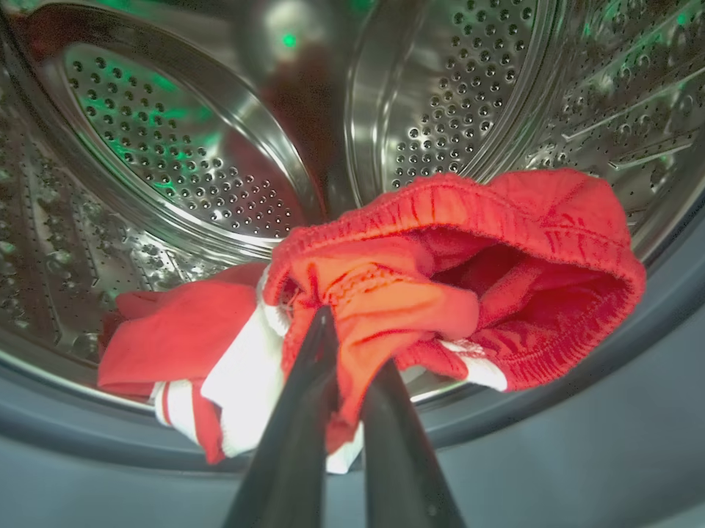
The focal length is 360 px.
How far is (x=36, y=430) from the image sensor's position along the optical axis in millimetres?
149

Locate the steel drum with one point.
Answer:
(166,161)

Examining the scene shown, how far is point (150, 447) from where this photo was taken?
0.17 meters

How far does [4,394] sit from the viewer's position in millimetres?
152

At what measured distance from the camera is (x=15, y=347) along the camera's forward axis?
170mm

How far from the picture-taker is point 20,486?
13.0 centimetres

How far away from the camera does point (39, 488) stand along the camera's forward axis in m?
0.13

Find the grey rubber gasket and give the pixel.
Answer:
(680, 366)

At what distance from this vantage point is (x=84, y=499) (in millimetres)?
137

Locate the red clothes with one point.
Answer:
(498, 249)
